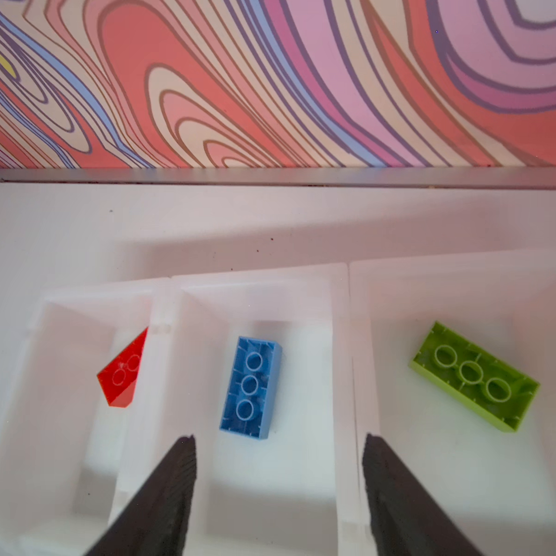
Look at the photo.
<question>Held up as a printed transparency and seen from its printed side, which side of the red lego near (117,379) would the blue lego near (247,404) be on, right or left?</question>
<answer>Right</answer>
<question>Which way should the wrist camera pan, right or left, to bring the red lego near (117,379) to the middle of the image?</question>
<answer>Left</answer>
<question>If the green lego near (479,379) were in the middle of the frame, which direction, left or right, would the camera turn to put the blue lego near (247,404) there instead?</question>
<answer>Left</answer>
